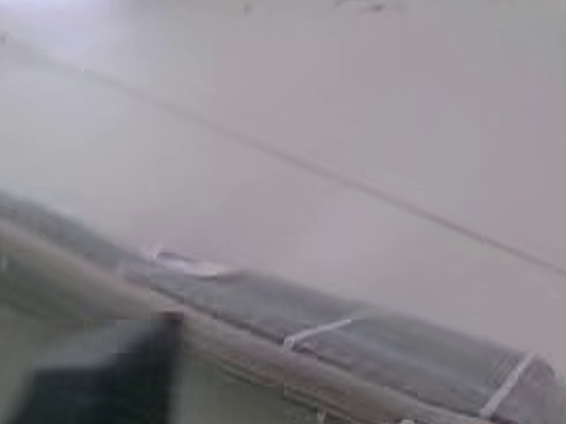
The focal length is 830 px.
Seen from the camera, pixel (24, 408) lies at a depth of 7.3cm.
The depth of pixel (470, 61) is 50.9cm.
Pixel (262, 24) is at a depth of 59.7cm.
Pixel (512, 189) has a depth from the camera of 36.2cm.
